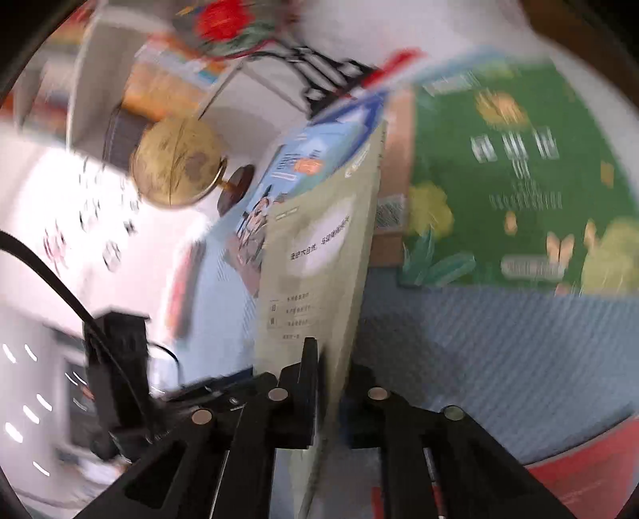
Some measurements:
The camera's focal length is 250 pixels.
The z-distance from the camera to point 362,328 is one hundred seventy-four millimetres.
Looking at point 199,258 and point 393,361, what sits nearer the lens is point 393,361.
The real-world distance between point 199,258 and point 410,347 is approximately five hundred two millimetres.
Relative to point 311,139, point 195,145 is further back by seventy-one millimetres.
